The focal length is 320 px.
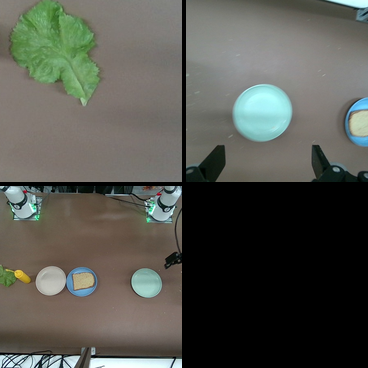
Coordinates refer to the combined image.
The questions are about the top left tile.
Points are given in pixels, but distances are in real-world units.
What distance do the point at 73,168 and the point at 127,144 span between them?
10.6cm

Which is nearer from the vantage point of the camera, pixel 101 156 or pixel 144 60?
pixel 144 60

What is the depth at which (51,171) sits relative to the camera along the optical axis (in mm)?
559

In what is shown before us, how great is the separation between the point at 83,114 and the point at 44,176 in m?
0.145

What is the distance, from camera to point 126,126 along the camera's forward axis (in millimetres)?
536

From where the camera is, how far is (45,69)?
470mm

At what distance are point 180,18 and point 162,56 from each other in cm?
6.0

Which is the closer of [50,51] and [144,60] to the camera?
[50,51]

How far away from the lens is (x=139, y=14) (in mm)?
471

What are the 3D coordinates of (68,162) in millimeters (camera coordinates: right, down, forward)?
(-41, 127, 555)

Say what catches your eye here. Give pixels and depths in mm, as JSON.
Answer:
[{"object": "crinkly green lettuce leaf", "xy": [54, 49], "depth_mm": 465}]

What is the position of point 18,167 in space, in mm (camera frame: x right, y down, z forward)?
(-132, 139, 553)

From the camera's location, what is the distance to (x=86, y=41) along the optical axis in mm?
462

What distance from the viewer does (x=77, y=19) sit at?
0.446m

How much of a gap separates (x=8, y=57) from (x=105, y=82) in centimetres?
15.6

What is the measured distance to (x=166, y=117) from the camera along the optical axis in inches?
21.07

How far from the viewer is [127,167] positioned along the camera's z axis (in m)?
0.567

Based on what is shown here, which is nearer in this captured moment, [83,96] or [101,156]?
[83,96]
